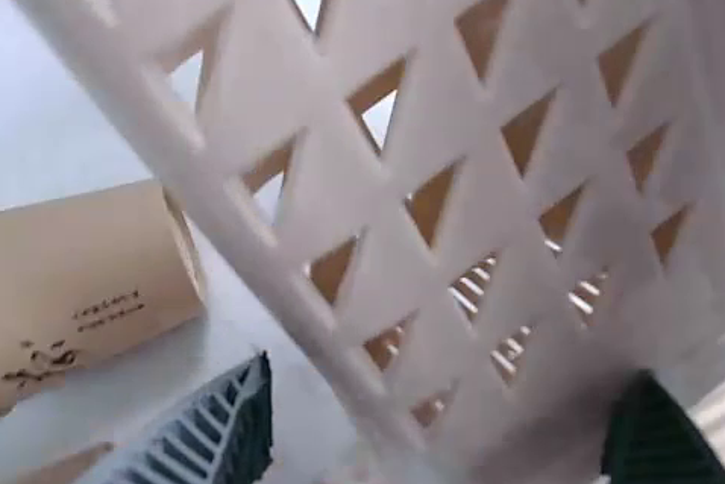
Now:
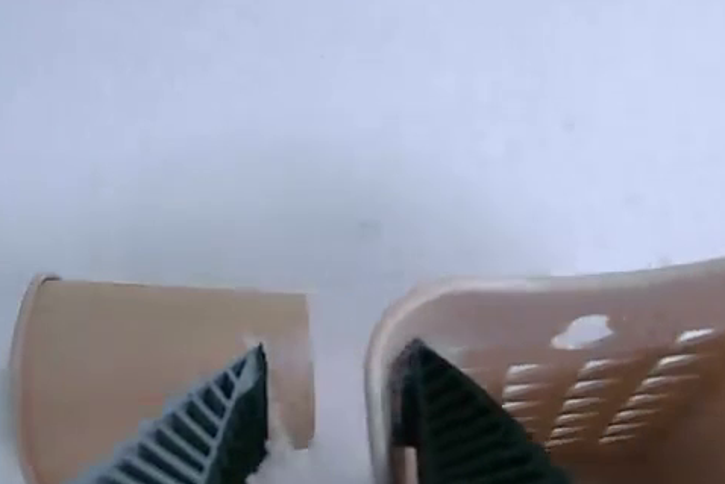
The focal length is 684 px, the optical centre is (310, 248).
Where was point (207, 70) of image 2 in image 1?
[50, 67]
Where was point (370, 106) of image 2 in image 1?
hidden
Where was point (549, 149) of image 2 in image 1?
hidden
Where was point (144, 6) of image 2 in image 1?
out of view
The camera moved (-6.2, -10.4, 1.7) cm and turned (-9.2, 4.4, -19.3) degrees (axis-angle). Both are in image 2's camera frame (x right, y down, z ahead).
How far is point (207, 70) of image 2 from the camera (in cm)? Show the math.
Match in image 1: (50, 67)
Lens distortion: small
Corrected for the turn = (50, 67) rotated by (9.2, -4.4, 19.3) degrees = (71, -158)
Shift in y = -158 - 70 = -228 px
Pixels from centre = -158 - 248 = -406 px
Depth = (focal length * move down - pixels from centre * move ahead) / shift = (684 * (-10.4) - (-406) * 1.7) / (-228) = (-7113.6 - (-690.2)) / (-228) = -6423.4 / (-228) = 28.2 cm
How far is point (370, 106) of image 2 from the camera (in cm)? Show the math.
Match in image 1: hidden, so can't triangulate
Depth: about 27.6 cm
